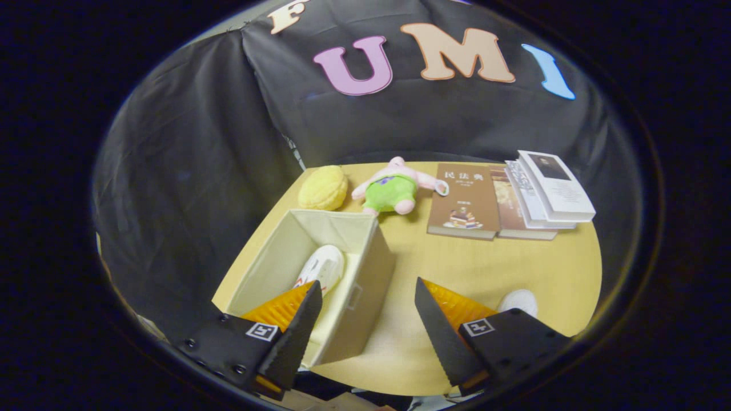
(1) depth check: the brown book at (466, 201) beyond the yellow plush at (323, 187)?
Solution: nope
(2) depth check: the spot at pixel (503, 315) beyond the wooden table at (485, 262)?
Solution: nope
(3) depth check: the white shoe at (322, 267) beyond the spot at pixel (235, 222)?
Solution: nope
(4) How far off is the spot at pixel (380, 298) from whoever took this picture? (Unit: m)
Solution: The camera is 0.323 meters from the spot at pixel (380, 298).
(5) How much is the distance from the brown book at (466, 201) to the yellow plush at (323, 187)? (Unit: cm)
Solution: Best guess: 40.5 centimeters.
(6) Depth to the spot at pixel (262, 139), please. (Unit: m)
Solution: About 0.762 meters from the camera.
